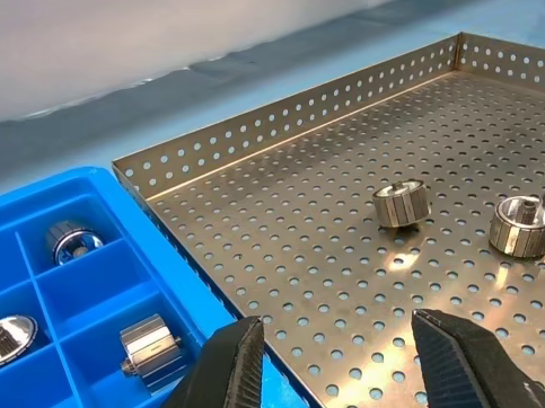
Question: How wide is the metal rollers from the gripper's point of view?
Answer: Around 35 millimeters, I'd say.

Question: Guess how far the metal rollers is from the lens.
Answer: Close to 301 millimeters.

